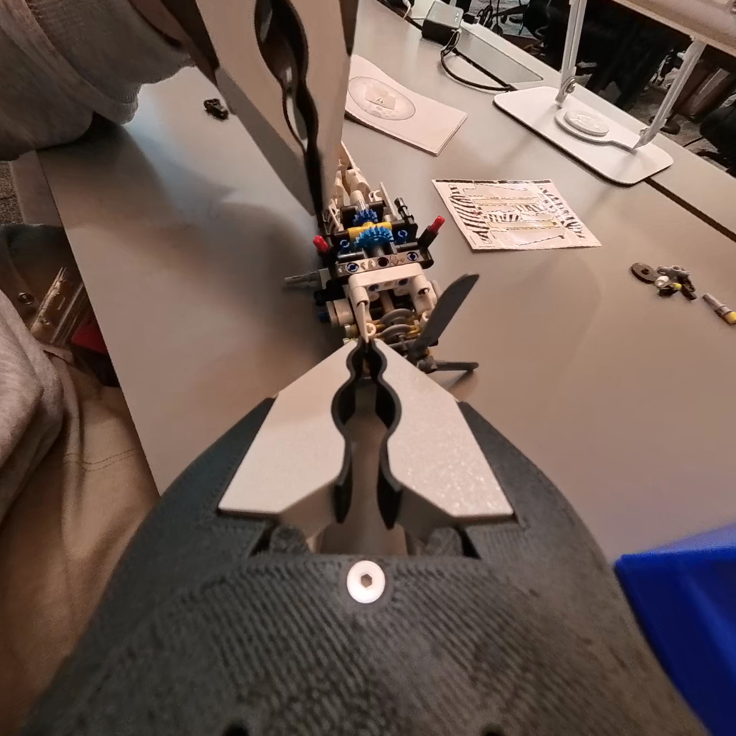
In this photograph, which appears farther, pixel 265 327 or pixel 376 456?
pixel 265 327

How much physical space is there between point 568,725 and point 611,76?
2.411 metres

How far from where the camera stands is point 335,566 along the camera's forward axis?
0.052 meters

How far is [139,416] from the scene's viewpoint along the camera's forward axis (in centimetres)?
15.9

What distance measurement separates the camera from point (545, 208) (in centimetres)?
31.9

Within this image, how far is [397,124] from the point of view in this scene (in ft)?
1.163

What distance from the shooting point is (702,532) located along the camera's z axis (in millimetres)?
175

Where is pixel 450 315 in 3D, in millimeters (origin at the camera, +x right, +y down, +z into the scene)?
(33, -22, 126)

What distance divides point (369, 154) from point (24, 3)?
0.243m

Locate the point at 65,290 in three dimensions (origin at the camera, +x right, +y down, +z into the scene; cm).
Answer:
(-27.0, -7.0, 27.4)

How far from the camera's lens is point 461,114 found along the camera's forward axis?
1.292ft

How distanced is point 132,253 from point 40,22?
13.3cm

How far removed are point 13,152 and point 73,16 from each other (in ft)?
0.407

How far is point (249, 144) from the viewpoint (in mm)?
293

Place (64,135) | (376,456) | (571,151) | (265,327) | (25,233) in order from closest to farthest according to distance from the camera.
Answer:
1. (376,456)
2. (265,327)
3. (64,135)
4. (25,233)
5. (571,151)

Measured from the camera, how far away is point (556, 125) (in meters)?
0.421

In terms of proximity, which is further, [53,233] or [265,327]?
[53,233]

